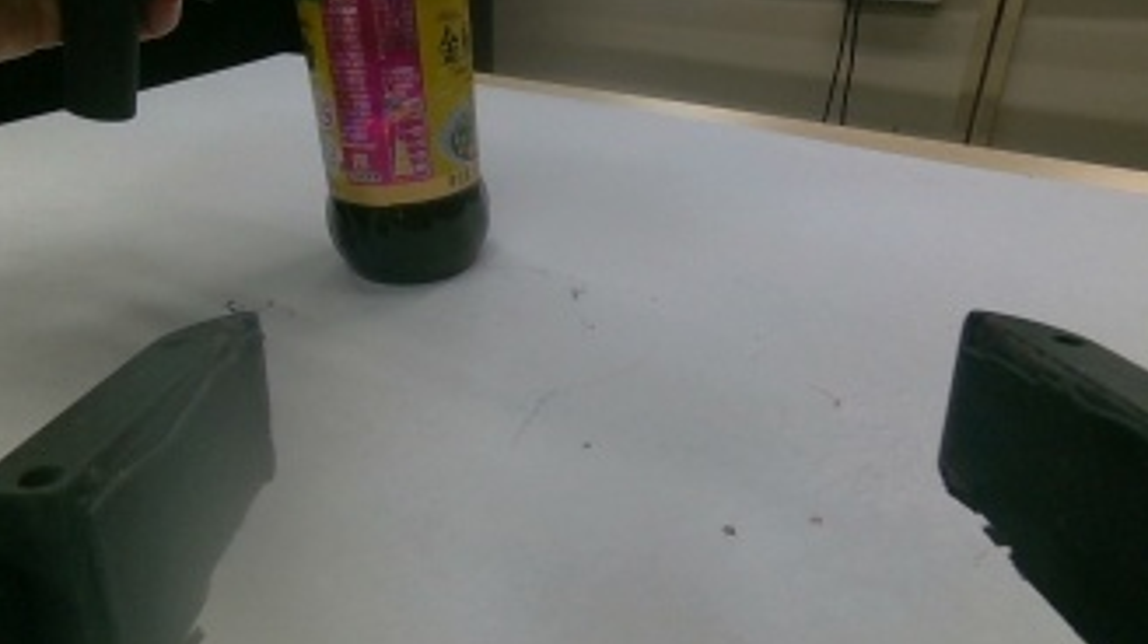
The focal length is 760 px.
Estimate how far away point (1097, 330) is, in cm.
25.7
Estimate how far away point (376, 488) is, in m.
0.201
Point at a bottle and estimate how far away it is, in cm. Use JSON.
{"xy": [383, 1], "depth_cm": 24.4}
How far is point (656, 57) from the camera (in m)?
1.613
